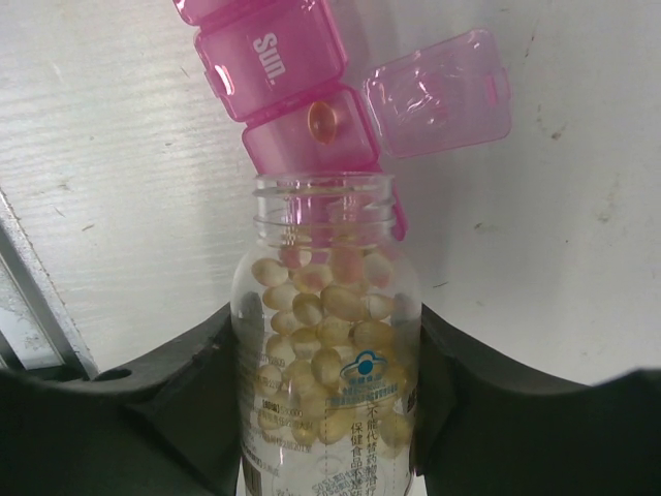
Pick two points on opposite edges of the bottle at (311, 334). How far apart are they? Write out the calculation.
Physical size ~ 4.6 cm
Edge pixels: (235, 334), (418, 334)
Size in pixels = 418 - 235 = 183 px
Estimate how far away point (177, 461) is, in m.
0.071
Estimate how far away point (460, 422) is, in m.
0.076
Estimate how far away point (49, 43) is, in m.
0.133
